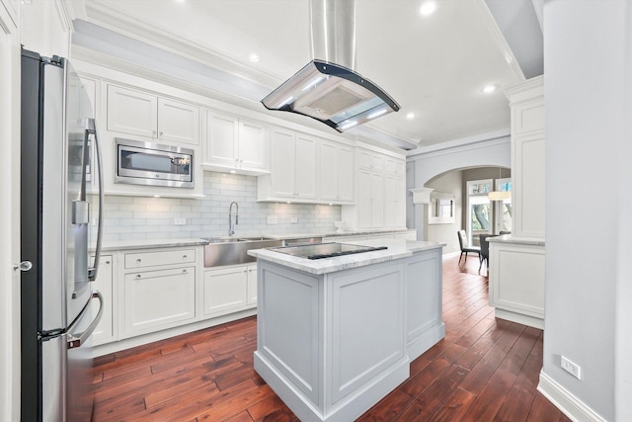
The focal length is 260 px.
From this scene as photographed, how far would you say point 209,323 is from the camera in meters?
2.90

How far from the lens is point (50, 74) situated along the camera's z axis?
0.98 metres

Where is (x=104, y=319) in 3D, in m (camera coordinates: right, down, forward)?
(-1.84, 0.94, 2.27)

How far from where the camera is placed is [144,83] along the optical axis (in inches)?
105

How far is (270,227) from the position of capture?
4047mm

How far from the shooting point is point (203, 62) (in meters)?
3.12

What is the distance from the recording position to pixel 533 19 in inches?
95.4

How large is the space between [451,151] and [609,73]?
5018 mm

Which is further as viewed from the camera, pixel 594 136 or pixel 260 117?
pixel 260 117

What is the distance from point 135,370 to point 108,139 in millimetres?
2072

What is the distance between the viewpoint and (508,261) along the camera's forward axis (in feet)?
10.2

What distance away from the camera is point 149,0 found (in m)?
2.27

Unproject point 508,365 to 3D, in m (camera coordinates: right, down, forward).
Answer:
(1.60, 1.28, 2.18)

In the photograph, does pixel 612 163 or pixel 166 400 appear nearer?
pixel 612 163

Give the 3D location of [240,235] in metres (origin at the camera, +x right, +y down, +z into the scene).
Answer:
(-1.05, 0.34, 3.64)

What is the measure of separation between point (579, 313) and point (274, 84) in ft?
12.6

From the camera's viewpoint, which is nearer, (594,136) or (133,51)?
(594,136)

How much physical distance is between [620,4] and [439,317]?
2.54 m

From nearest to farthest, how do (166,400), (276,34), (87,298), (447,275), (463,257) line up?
(87,298) < (166,400) < (276,34) < (447,275) < (463,257)

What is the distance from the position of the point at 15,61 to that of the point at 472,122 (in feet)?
19.7

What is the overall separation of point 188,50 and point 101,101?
1.06 m

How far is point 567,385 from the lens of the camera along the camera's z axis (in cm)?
169

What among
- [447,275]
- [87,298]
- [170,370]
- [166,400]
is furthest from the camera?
[447,275]
